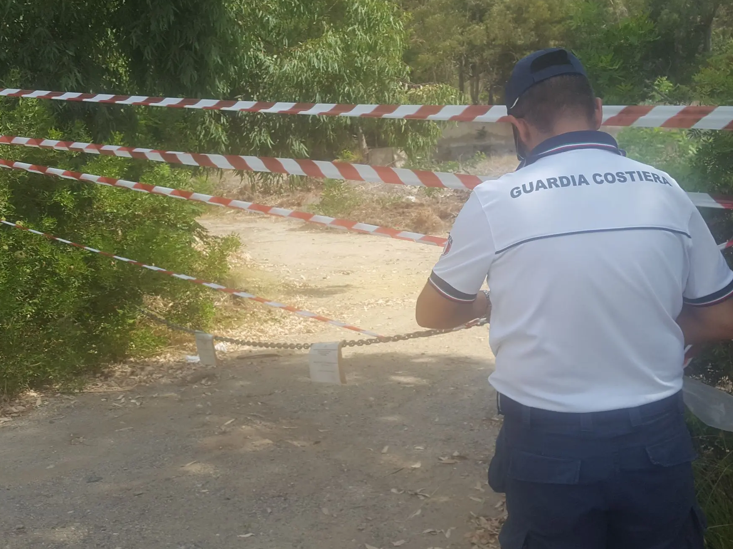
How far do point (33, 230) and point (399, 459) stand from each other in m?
3.28

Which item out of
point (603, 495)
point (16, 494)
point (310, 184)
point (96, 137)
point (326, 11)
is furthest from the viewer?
point (310, 184)

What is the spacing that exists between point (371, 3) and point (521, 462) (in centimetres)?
1279

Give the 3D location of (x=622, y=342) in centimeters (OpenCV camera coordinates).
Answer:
(61, 16, 213)

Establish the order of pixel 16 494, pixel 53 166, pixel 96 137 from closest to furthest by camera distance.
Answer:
1. pixel 16 494
2. pixel 53 166
3. pixel 96 137

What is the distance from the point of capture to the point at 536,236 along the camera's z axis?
83.5 inches

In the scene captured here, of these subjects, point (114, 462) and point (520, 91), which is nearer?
point (520, 91)

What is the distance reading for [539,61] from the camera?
7.68ft

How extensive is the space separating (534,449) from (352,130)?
47.6 ft

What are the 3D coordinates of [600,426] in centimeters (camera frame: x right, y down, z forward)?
(56, 36, 212)

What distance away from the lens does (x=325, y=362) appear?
190 inches

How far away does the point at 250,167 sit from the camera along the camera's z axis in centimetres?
475

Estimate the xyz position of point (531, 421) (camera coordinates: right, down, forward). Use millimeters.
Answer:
(406, 362, 2198)

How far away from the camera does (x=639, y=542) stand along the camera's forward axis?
221cm

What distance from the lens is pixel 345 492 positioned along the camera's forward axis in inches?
189

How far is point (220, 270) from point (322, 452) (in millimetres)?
4067

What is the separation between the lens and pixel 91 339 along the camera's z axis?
7.21 meters

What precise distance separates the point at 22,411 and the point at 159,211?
7.07ft

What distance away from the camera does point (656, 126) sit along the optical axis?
3201mm

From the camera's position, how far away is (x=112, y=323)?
23.9ft

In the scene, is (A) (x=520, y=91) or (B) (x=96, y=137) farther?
(B) (x=96, y=137)

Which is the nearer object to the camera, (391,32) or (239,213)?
(391,32)

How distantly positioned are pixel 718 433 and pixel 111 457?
3.48 meters
